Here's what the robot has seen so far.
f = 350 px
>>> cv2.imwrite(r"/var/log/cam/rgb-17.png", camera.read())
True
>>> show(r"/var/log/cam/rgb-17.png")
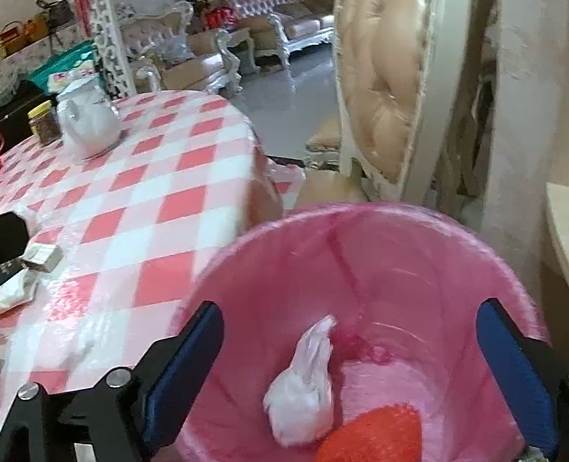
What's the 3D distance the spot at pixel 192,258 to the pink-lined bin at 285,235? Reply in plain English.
Approximately 8.7 centimeters.
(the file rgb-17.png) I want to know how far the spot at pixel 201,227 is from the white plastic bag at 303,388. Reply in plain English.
Estimated: 17.5 centimeters.
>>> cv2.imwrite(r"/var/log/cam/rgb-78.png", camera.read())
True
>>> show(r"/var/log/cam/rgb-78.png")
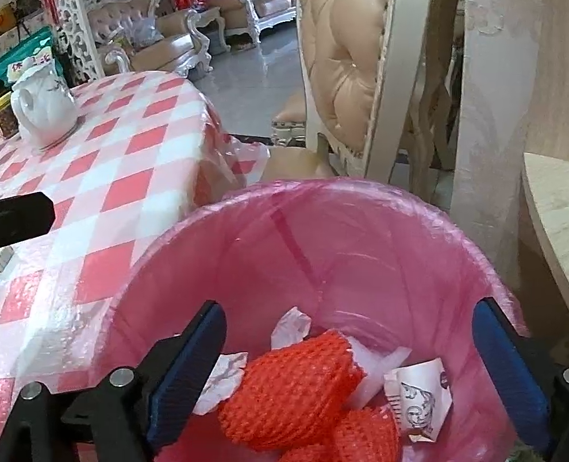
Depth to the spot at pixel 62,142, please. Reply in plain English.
It's 53.3 centimeters away.
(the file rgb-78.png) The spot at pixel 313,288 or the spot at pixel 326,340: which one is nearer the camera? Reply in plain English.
The spot at pixel 326,340 sits closer.
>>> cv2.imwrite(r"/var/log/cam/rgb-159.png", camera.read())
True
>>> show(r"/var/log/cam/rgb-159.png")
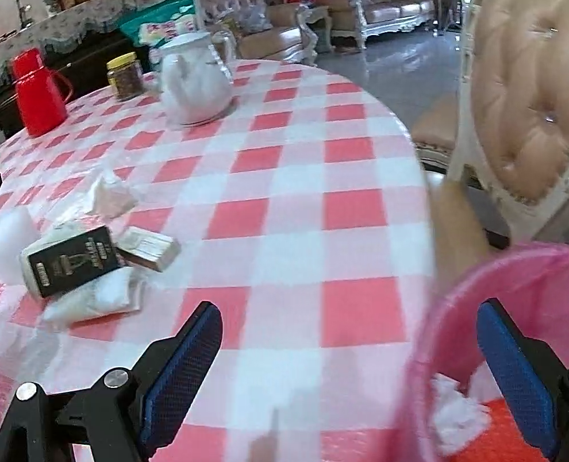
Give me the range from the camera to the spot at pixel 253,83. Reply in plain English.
It's roughly 67.9 centimeters from the lens.
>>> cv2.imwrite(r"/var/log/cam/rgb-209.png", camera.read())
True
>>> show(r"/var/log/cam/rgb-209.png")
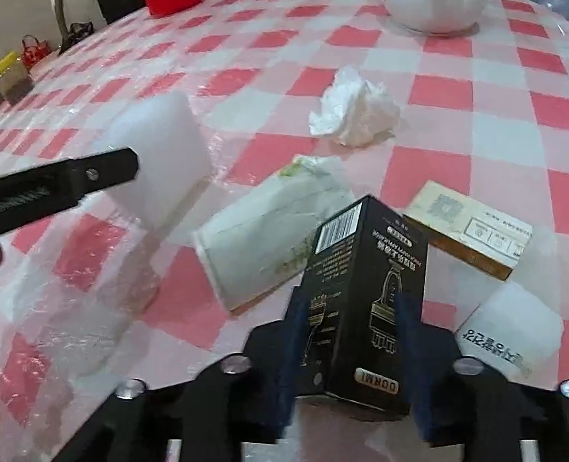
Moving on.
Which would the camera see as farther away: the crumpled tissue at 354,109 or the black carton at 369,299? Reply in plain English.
I'd go with the crumpled tissue.
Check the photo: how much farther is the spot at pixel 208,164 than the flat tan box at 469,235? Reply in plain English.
It's 7.9 centimeters farther away.
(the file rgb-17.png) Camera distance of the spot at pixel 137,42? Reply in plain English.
The camera is 283.2 centimeters from the spot at pixel 137,42.
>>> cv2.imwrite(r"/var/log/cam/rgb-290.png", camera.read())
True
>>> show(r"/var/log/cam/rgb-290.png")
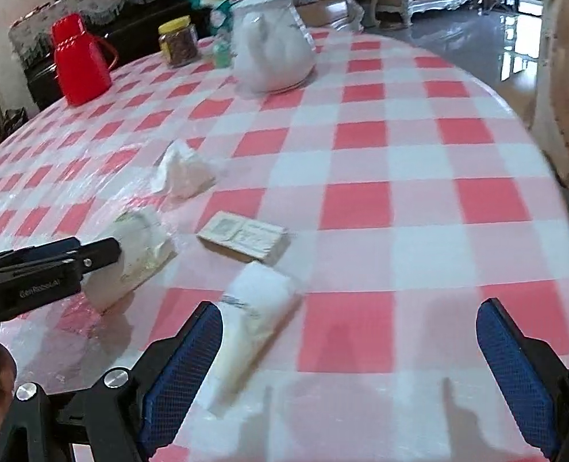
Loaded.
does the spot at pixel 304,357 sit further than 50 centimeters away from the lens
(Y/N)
N
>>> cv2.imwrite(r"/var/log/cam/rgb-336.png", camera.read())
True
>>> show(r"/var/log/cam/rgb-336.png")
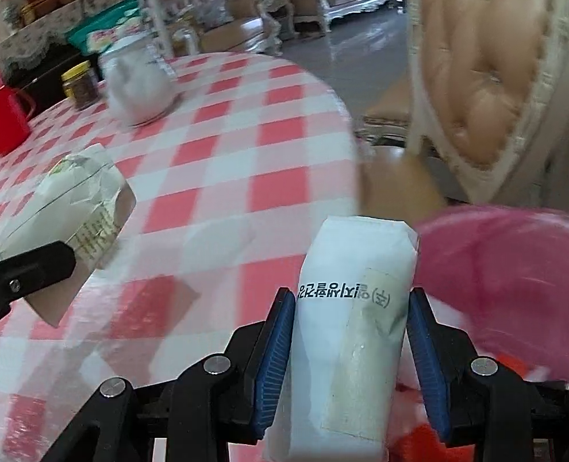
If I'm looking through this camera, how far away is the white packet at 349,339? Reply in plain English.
Close to 10.1 centimeters.
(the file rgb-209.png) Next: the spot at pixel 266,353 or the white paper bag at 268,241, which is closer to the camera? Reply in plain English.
The spot at pixel 266,353, it seems.
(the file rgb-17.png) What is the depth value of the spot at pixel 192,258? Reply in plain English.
I'd estimate 30.8 centimeters.
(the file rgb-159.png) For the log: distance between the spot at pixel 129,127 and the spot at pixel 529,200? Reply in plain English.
Close to 73.2 centimeters.
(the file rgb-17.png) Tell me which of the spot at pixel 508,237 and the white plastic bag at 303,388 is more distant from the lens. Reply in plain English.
The spot at pixel 508,237 is the more distant one.
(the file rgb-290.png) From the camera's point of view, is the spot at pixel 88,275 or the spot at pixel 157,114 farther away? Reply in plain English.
I think the spot at pixel 157,114.
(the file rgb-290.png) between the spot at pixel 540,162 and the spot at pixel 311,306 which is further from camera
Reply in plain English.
The farther one is the spot at pixel 540,162.
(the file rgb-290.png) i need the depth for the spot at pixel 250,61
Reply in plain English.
The camera is 43.9 centimeters from the spot at pixel 250,61.
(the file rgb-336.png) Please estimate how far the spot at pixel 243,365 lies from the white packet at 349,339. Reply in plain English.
Looks like 3.4 centimeters.
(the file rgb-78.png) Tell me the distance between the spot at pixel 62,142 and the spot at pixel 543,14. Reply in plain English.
Looks like 68.3 centimeters.
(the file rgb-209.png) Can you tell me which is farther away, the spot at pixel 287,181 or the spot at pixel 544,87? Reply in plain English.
The more distant is the spot at pixel 544,87.
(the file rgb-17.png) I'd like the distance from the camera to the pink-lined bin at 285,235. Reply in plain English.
The camera is 29.5 centimeters from the pink-lined bin at 285,235.
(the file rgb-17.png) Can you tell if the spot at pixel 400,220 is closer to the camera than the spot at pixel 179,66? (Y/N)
Y
